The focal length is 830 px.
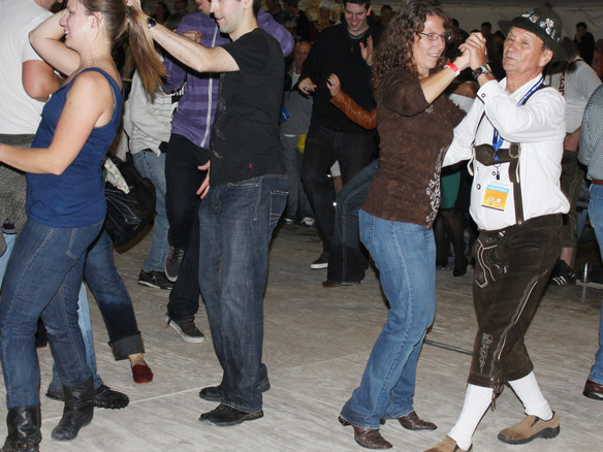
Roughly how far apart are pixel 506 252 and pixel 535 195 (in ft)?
0.93

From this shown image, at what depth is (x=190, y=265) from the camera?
17.8 feet

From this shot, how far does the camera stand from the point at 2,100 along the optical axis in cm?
448

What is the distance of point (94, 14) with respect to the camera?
11.5ft

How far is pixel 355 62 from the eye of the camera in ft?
24.0

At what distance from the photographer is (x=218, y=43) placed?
536cm

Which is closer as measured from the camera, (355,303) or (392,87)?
(392,87)

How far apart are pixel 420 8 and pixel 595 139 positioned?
161cm

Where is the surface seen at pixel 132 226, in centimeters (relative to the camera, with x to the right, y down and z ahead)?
(-95, 0, 468)

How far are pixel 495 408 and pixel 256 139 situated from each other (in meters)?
1.88

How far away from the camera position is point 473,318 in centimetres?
614

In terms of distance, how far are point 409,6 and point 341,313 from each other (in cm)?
294

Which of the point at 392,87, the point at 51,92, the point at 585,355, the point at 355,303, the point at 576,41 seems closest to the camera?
the point at 392,87

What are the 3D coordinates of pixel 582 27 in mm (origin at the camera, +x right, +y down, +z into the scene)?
(4695, -3319, 13670)

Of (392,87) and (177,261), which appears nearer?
(392,87)

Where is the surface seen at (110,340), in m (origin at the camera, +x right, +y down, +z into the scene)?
(-1.05, 0.63, 4.62)

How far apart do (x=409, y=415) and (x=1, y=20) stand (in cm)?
297

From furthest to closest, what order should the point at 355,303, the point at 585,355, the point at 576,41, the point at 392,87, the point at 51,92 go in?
the point at 576,41 > the point at 355,303 > the point at 585,355 > the point at 51,92 > the point at 392,87

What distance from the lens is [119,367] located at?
4.83m

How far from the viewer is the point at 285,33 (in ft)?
17.1

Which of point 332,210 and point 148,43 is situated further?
point 332,210

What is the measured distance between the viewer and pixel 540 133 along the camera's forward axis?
3525 millimetres

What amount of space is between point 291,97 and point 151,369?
572cm
